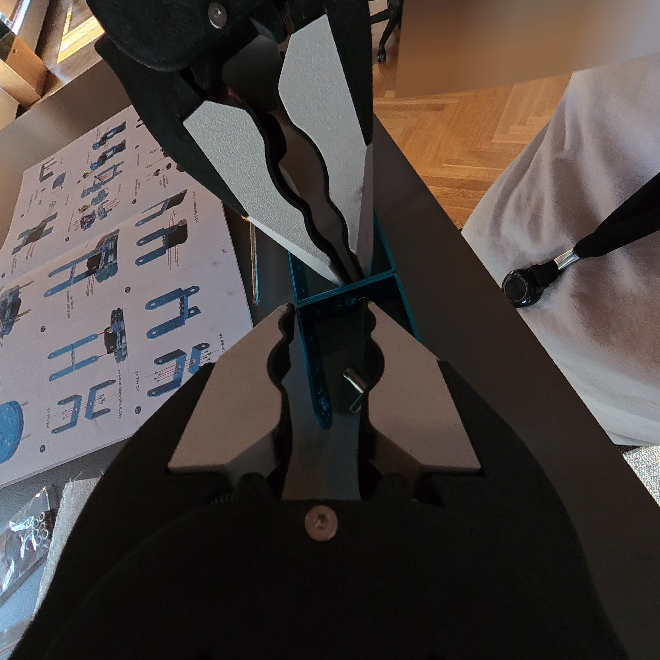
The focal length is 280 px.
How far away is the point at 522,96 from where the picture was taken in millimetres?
1546

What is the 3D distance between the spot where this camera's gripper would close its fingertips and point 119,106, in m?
0.44

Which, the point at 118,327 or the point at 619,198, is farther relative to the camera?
the point at 118,327

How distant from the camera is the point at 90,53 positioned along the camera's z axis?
3768mm

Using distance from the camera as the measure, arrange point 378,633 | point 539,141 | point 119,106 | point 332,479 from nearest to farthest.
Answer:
1. point 378,633
2. point 332,479
3. point 539,141
4. point 119,106

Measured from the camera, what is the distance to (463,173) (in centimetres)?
148.4

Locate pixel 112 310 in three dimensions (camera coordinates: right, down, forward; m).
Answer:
(-0.173, -0.015, 0.220)

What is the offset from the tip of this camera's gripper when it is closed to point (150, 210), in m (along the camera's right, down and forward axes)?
(-0.165, -0.095, 0.102)

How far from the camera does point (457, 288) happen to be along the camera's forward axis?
15.2cm

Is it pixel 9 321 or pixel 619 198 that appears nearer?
pixel 619 198

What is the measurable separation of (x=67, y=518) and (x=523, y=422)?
0.24 m

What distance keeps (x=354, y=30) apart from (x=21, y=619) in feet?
1.09

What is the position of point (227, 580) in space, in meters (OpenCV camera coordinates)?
(-0.016, 0.039, 0.044)

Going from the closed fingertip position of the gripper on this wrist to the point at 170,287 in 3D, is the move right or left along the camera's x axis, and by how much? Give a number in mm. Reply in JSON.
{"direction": "left", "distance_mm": 122}

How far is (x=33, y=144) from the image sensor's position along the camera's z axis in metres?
0.41

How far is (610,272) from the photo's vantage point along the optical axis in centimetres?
17.2

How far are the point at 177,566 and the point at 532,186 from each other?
0.30 m

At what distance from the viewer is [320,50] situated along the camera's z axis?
0.10 metres

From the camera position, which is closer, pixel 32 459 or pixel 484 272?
pixel 484 272

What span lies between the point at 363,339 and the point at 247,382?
0.277 feet

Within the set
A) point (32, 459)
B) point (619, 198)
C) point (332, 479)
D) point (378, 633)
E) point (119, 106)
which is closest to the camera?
point (378, 633)

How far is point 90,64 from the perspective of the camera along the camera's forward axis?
368.6cm

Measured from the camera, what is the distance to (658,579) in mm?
95

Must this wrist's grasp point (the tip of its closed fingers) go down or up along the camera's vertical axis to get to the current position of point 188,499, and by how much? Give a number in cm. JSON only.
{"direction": "down", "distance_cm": 5.0}

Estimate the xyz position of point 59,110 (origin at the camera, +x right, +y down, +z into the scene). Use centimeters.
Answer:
(-41.2, -33.5, 42.2)

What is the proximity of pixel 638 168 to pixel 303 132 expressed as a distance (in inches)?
7.51

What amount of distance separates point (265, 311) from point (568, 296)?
20.7 centimetres
